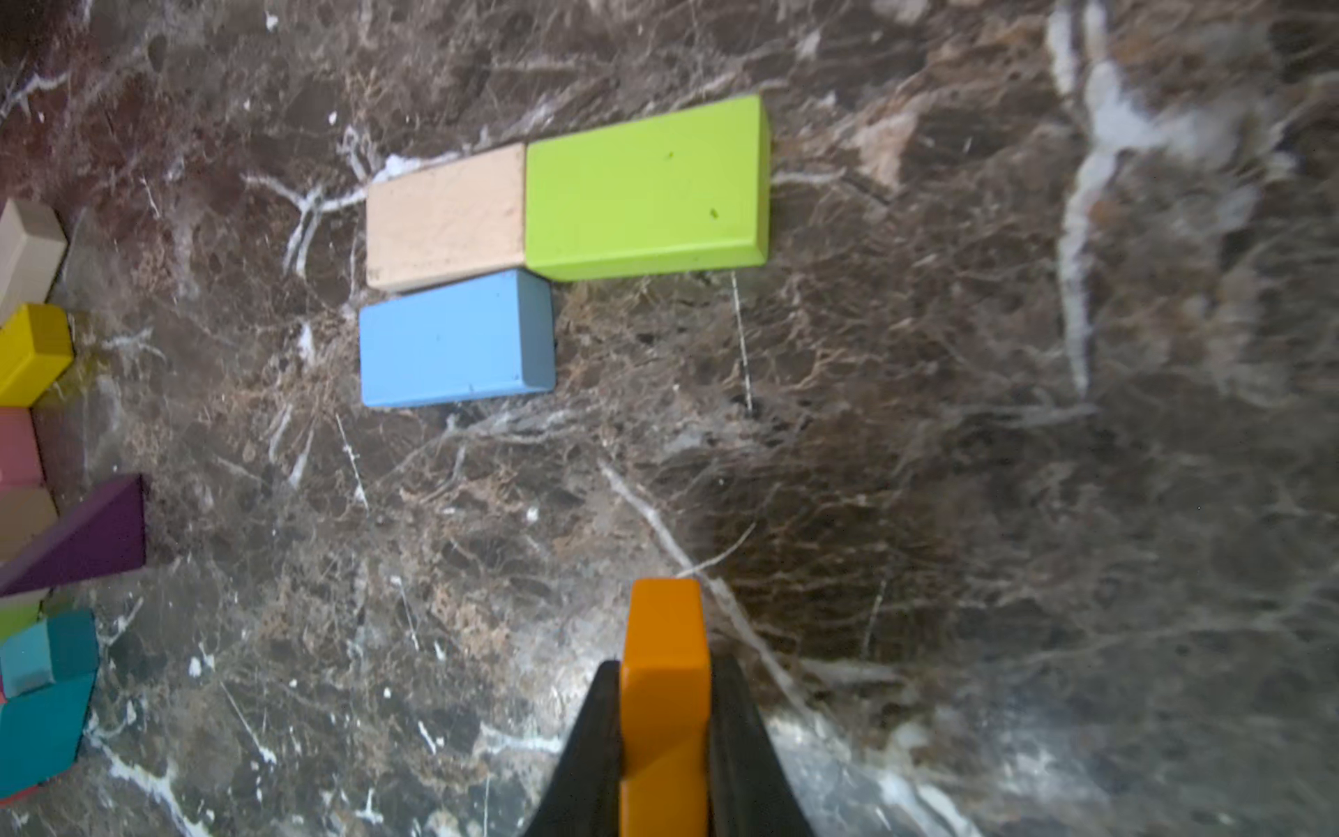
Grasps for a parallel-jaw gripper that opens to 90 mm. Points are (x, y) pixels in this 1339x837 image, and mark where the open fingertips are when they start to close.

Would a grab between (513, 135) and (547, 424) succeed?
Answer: Yes

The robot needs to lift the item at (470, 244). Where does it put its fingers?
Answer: [[549, 122], [550, 433]]

